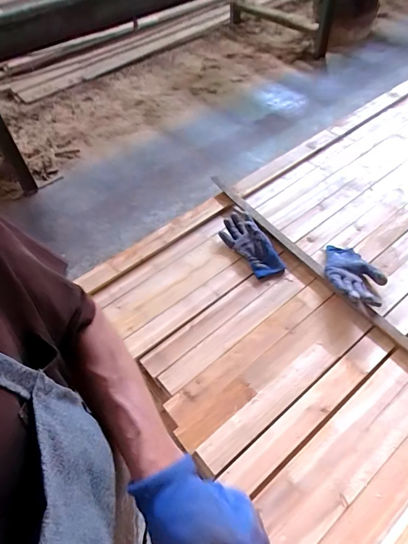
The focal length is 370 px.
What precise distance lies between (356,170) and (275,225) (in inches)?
13.46

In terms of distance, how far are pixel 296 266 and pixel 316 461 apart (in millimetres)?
460

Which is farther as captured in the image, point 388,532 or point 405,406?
point 405,406

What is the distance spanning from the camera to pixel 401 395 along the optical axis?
2.475ft

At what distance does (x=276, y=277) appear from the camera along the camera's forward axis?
945 mm

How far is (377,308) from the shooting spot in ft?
2.80

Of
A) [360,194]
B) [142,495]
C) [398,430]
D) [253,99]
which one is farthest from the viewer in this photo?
[253,99]

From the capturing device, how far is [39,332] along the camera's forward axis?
327mm

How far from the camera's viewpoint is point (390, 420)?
722 mm

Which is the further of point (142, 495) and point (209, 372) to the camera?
point (209, 372)

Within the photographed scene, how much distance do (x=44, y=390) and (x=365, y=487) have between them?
24.63 inches

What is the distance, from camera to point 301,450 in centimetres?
70.2

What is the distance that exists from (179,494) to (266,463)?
43.1 cm

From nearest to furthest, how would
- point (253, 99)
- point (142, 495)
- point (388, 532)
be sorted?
point (142, 495) → point (388, 532) → point (253, 99)

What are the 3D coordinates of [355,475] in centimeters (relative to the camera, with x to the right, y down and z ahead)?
(27.5, 37.0, 66.6)

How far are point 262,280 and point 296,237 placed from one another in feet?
0.68

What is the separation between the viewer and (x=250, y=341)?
0.84 m

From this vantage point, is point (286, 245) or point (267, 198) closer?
point (286, 245)

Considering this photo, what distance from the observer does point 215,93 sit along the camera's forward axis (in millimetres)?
2576

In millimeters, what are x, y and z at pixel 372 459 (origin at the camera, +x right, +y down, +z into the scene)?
(313, 349, 681)

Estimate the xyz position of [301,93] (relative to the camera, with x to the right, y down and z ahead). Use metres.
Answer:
(0.595, -1.093, 2.247)

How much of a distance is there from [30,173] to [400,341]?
232.7 cm

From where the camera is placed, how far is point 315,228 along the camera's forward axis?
3.450 ft
